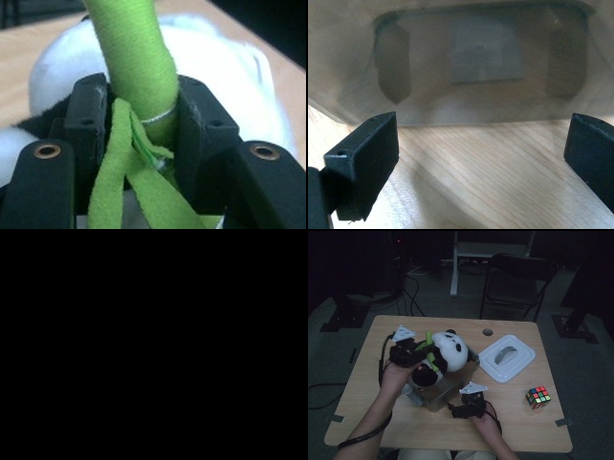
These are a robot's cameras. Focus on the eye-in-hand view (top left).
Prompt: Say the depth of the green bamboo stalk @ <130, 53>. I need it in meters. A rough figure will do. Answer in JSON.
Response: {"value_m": 0.09}

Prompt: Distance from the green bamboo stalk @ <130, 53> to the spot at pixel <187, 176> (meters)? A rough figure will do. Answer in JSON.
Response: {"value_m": 0.04}

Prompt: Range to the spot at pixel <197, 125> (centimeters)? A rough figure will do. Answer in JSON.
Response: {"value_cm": 8}

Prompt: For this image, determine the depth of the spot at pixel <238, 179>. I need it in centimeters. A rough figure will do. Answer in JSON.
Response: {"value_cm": 8}

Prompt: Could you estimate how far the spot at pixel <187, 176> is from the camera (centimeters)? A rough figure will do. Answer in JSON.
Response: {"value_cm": 9}

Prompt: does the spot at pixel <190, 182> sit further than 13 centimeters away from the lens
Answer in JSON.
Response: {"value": false}

